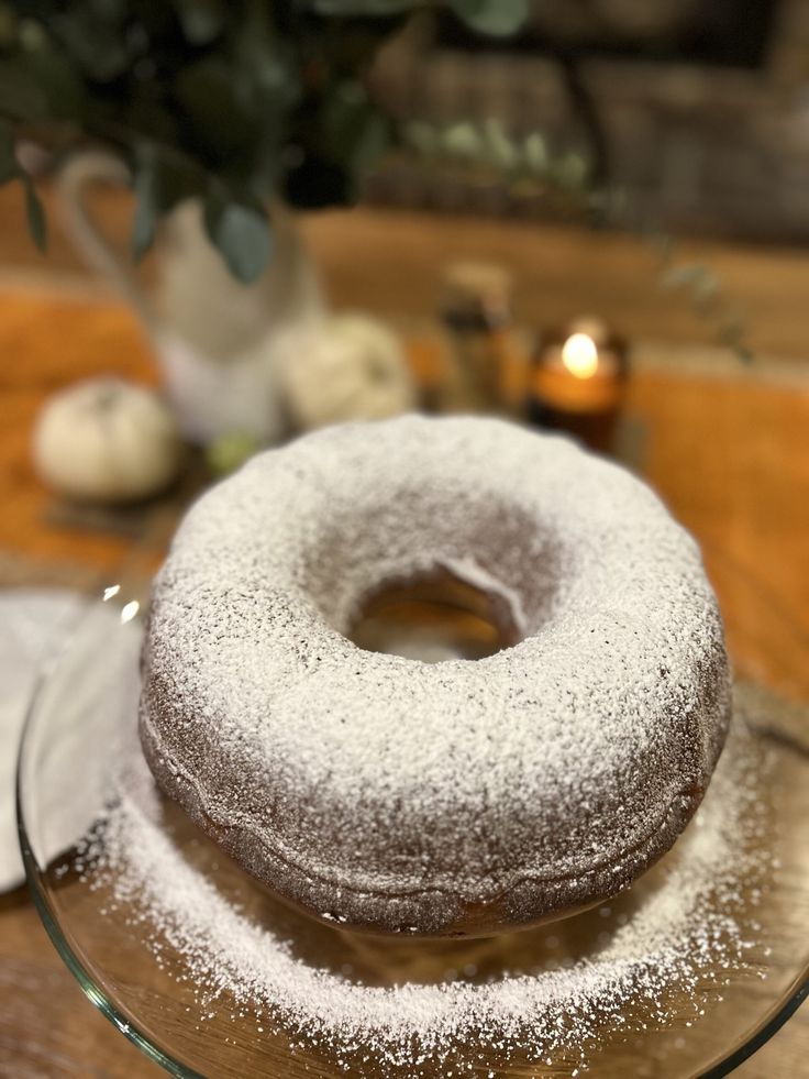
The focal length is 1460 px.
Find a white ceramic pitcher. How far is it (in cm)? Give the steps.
Pixel: (203, 308)
Edge pixels: (78, 154), (285, 425)
Span in the image = √((285 - 78)² + (425 - 154)²) = 341 px
Actual span ≈ 21.4 cm
Distance from the camera = focal length × actual span / span in the image = 1460 × 21.4 / 341 = 91.6 cm
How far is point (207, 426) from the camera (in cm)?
96.1
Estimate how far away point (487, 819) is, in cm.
60.0
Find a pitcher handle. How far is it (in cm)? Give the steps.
Pixel: (93, 232)
Edge pixels: (74, 155), (148, 329)
Span in the image = √((148 - 74)² + (329 - 155)²) = 189 px
Actual span ≈ 11.2 cm
Distance from the camera = focal length × actual span / span in the image = 1460 × 11.2 / 189 = 86.5 cm
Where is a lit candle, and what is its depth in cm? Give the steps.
Pixel: (579, 381)
Edge pixels: (576, 435), (583, 318)
Span in the image = √((583 - 576)² + (435 - 318)²) = 117 px
Actual span ≈ 7.6 cm
Distance from the camera = focal length × actual span / span in the image = 1460 × 7.6 / 117 = 94.8 cm
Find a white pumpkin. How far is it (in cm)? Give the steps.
Pixel: (107, 442)
Edge pixels: (34, 437), (183, 448)
Span in the image = √((183 - 34)² + (448 - 437)²) = 149 px
Actual span ≈ 9.3 cm
Distance from the camera = focal length × actual span / span in the image = 1460 × 9.3 / 149 = 91.1 cm
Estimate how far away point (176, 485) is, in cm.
93.9
